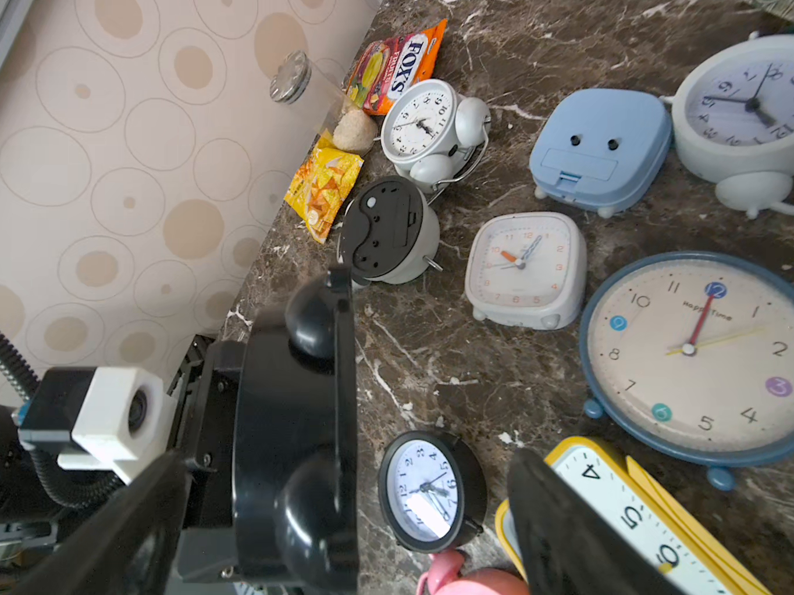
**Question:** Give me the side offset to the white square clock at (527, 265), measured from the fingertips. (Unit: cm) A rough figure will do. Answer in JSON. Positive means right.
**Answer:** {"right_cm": 16}

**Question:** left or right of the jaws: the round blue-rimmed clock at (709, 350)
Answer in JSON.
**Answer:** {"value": "right"}

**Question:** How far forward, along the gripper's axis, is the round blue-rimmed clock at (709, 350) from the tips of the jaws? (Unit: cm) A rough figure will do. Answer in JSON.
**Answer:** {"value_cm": 13}

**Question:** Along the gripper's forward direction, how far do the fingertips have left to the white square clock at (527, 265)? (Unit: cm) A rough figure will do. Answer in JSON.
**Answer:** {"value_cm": 23}

